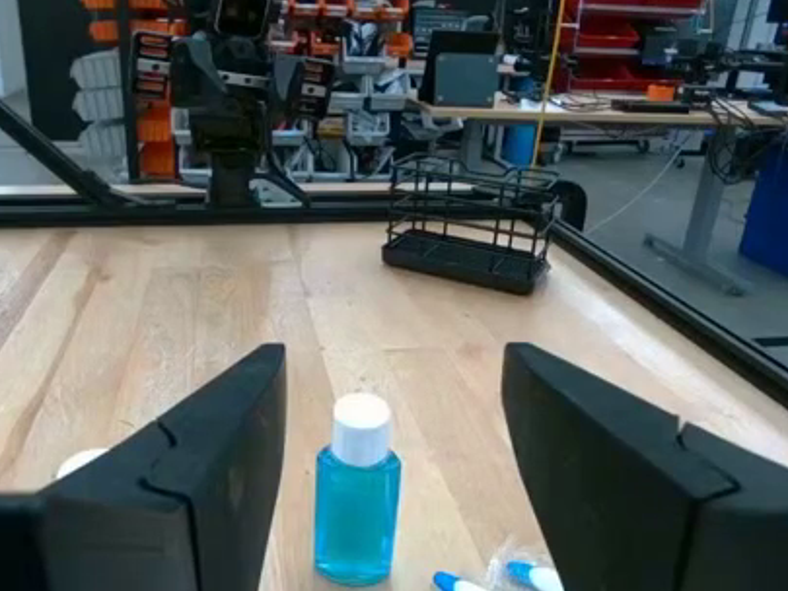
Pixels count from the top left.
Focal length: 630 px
Is the blue bottle beyond a 4 inches straight-line reach from the fingertips of the gripper? True or false?
=> True
Straight-line distance from the fingertips of the gripper to the white cap at pixel <362, 413>: greater than 10 inches? True or false?
=> False
